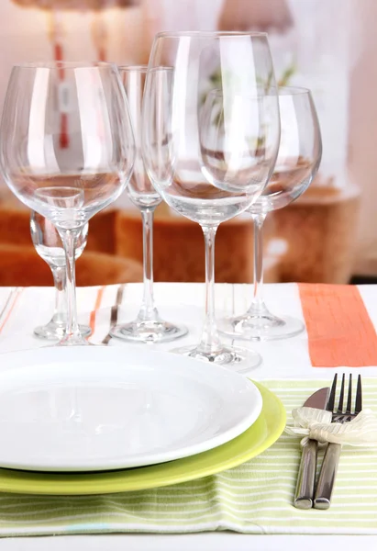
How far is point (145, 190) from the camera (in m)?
1.273
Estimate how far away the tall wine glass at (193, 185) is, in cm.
106.7
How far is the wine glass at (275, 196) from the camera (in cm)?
124.5
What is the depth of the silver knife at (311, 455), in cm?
93.3
